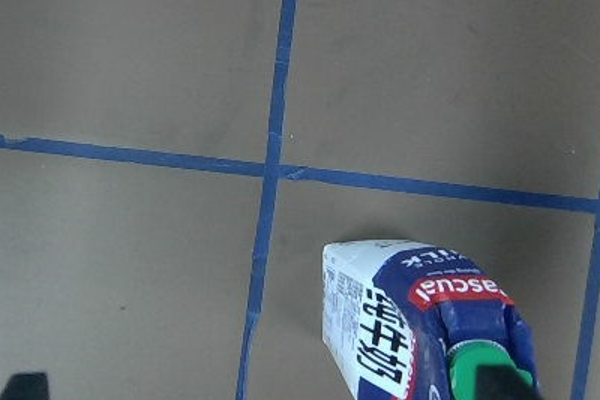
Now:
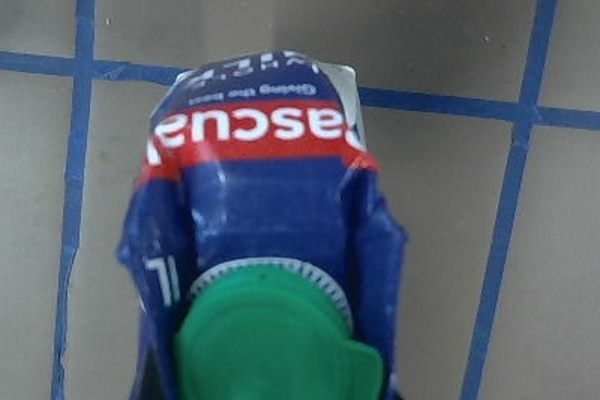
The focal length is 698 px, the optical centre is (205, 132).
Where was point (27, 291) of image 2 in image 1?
[217, 349]
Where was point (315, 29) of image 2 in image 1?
[446, 143]
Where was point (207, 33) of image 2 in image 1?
[366, 146]
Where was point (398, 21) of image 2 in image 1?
[507, 138]
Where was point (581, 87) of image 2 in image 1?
out of view
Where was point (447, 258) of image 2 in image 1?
[550, 322]
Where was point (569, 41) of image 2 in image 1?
out of view
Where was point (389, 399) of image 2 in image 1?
on the gripper
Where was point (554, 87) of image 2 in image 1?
out of view
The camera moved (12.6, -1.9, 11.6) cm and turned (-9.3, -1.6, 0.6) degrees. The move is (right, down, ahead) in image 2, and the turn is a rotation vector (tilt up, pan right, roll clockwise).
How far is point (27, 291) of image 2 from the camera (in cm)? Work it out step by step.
In image 1: (217, 349)
Lens distortion: small
With the camera's turn undone = (217, 349) rotated by (9.3, 1.6, -0.6) degrees = (237, 230)
Parallax in x = 237 - 27 = 210 px
Pixels from centre = 237 - 205 = 32 px
Depth = (focal length * move right - pixels from centre * move ahead) / parallax = (698 * 12.6 - 32 * 11.6) / 210 = (8794.8 - 371.2) / 210 = 8423.6 / 210 = 40.1 cm
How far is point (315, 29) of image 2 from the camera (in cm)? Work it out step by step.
In image 1: (446, 143)
Lens distortion: small
With the camera's turn undone = (446, 143) rotated by (9.3, 1.6, -0.6) degrees = (470, 26)
Parallax in x = 470 - 315 = 155 px
Pixels from centre = 470 - 205 = 265 px
Depth = (focal length * move right - pixels from centre * move ahead) / parallax = (698 * 12.6 - 265 * 11.6) / 155 = (8794.8 - 3074) / 155 = 5720.8 / 155 = 36.9 cm
